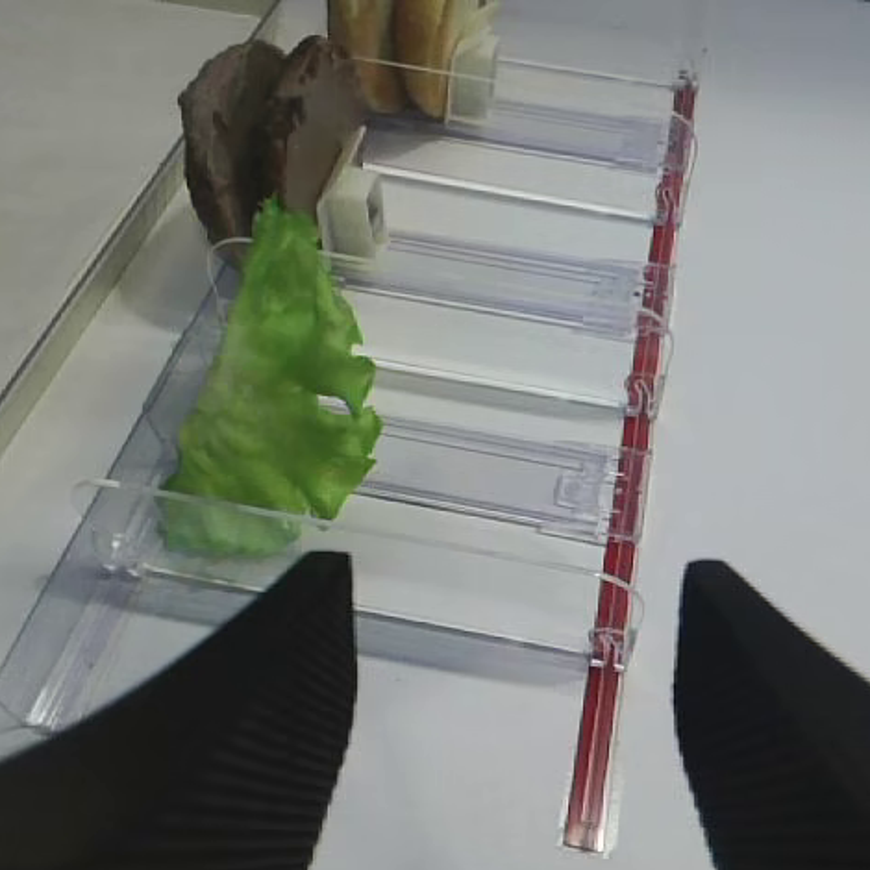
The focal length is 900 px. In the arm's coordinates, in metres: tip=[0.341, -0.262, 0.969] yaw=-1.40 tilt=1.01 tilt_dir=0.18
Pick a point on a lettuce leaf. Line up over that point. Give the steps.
Lettuce leaf: at (261, 445)
Where the gripper would land: (533, 856)
Gap right in the image ≈ -0.086 m
Gap up in the image ≈ 0.112 m
Image right, in the arm's axes = (cos(yaw), sin(yaw)) = (cos(-1.40), sin(-1.40)) = (0.170, -0.985)
Image up, in the arm's axes = (-sin(yaw), cos(yaw)) = (0.985, 0.170)
Move = gap right * image right + gap up * image up = -0.086 * (0.170, -0.985) + 0.112 * (0.985, 0.170) = (0.096, 0.104) m
Target = tip + move = (0.341, -0.262) + (0.096, 0.104) = (0.437, -0.158) m
Length of the move = sqrt(0.096^2 + 0.104^2) = 0.142 m
Lined up to begin with (within 0.02 m)? 0.142 >= 0.02, so no
